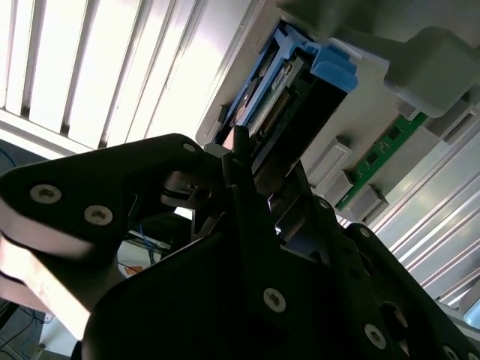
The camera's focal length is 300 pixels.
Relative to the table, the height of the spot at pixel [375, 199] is 3 centimeters.
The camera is 28 centimeters above the table.
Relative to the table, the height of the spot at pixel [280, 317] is 24 centimeters.
